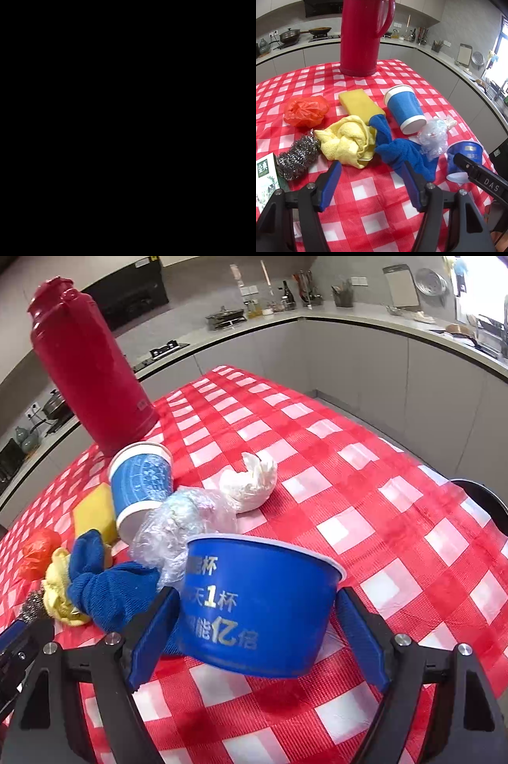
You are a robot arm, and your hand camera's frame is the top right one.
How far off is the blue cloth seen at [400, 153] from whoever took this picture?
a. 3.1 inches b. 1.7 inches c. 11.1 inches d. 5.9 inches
d
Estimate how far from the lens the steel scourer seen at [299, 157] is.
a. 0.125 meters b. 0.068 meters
a
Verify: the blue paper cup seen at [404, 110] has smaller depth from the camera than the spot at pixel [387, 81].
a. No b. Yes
b
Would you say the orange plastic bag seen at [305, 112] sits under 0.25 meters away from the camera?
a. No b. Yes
b
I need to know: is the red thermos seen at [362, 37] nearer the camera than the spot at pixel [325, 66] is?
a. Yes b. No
a
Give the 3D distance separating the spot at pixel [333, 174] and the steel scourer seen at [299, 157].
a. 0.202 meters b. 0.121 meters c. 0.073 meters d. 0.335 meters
c
